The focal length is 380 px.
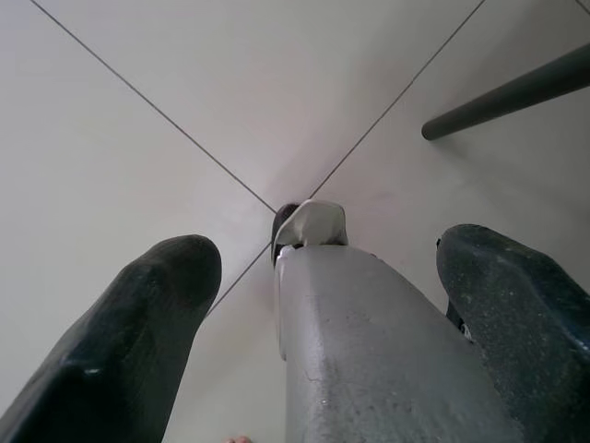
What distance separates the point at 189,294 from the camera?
0.287ft

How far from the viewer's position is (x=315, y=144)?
61.1 centimetres

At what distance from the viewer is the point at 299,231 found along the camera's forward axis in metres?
0.28

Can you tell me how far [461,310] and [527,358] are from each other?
2.7 centimetres

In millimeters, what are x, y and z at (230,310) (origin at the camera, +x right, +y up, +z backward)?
(-114, -150, -629)

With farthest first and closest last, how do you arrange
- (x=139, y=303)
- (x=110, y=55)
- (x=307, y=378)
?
(x=110, y=55)
(x=307, y=378)
(x=139, y=303)

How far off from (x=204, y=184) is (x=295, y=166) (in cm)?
15.1

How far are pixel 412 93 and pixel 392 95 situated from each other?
0.110 ft

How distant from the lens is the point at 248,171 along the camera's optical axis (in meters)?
0.61

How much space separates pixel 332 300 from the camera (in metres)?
0.15

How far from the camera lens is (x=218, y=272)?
0.11 metres

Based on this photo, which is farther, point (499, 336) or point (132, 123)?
point (132, 123)

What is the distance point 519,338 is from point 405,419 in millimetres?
37

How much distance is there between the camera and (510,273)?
74 mm

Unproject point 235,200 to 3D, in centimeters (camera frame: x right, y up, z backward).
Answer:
(-10.2, 3.2, -61.3)

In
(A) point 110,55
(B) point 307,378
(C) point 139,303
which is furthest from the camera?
(A) point 110,55

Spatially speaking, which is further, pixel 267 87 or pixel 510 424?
pixel 267 87

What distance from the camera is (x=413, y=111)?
614mm

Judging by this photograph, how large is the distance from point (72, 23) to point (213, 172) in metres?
0.31

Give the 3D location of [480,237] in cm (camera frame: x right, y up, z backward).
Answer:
(4.3, -0.4, -8.8)

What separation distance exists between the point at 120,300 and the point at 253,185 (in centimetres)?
55.0

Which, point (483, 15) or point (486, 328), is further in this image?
point (483, 15)

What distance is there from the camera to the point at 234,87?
1.964ft
